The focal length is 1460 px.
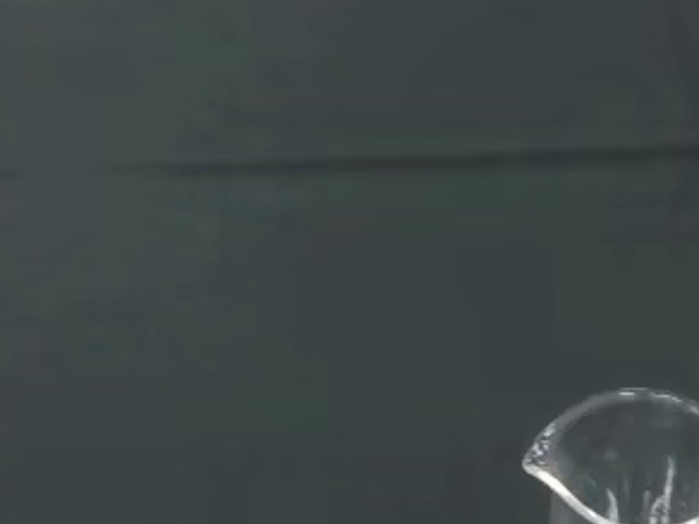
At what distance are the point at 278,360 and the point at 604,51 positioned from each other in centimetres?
30.5

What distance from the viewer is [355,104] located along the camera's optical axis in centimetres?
83.6

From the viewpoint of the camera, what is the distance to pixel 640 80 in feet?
2.745

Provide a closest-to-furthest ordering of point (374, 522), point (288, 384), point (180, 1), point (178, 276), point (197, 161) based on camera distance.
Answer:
point (374, 522) → point (288, 384) → point (178, 276) → point (197, 161) → point (180, 1)

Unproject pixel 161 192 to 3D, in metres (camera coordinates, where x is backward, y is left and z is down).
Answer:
(-0.786, 0.099, -0.037)

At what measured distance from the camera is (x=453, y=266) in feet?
2.386

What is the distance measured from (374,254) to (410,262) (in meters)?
0.019

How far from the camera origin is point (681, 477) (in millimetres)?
529

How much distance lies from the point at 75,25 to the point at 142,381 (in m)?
0.316

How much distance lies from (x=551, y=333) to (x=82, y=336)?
222 mm

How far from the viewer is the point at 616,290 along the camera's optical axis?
27.79 inches

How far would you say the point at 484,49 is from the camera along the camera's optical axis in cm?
87.0

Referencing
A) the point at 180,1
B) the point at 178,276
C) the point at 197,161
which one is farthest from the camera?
the point at 180,1

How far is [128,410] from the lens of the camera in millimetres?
671

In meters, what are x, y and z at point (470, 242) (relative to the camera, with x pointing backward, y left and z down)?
(-0.740, -0.061, -0.010)

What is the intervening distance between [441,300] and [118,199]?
0.620 feet

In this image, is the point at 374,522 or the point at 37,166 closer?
the point at 374,522

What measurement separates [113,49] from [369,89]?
0.532 ft

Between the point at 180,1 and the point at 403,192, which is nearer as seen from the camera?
the point at 403,192

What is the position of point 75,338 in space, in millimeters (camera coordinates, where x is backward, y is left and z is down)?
(-709, 128, 36)

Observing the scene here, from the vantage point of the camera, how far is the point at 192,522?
0.621 m

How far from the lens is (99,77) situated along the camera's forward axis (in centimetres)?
87.0

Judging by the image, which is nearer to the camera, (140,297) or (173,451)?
(173,451)
